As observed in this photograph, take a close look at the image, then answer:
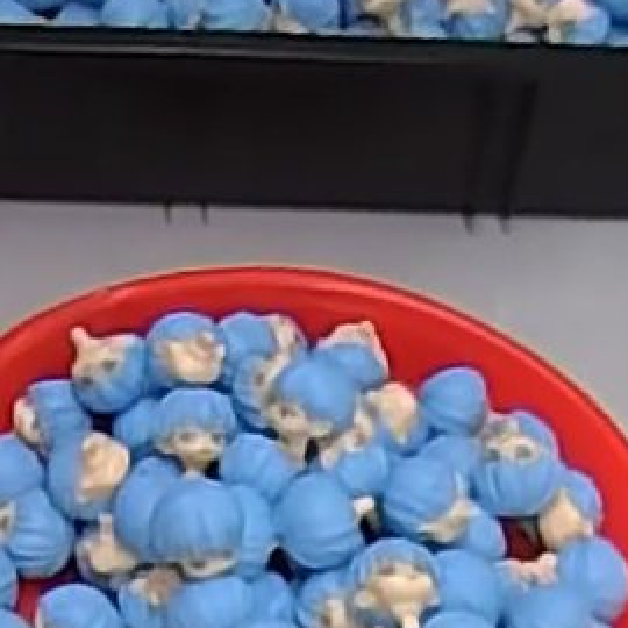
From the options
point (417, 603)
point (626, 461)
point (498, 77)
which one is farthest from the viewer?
point (498, 77)

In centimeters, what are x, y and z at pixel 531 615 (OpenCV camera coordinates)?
(6.4, 8.9, 46.7)

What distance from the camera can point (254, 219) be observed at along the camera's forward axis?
661 mm

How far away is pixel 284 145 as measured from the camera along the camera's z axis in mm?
628

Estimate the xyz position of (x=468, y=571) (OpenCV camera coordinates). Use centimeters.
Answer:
(4.7, 7.9, 48.6)

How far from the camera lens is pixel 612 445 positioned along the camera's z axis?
53.8 centimetres

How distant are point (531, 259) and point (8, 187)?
222 mm

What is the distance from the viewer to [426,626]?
1.512 ft

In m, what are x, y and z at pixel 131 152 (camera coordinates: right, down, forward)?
(-0.074, -0.066, 0.625)

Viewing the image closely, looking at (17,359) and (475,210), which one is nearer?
(17,359)

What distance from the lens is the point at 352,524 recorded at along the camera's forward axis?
48.9cm

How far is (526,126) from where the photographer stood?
0.62m

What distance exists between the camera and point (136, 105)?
0.60 metres

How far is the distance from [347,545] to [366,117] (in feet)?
0.66

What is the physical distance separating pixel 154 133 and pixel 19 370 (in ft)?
0.43

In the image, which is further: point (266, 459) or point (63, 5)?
point (63, 5)

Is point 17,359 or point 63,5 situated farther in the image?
point 63,5

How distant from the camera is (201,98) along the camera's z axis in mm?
601

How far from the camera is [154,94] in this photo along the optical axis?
1.959ft

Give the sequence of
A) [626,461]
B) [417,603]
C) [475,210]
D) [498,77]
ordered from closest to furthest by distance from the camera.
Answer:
[417,603] < [626,461] < [498,77] < [475,210]

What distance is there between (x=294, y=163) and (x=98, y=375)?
15.6 cm

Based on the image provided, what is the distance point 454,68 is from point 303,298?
10.8 cm

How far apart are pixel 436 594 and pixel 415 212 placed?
0.24m
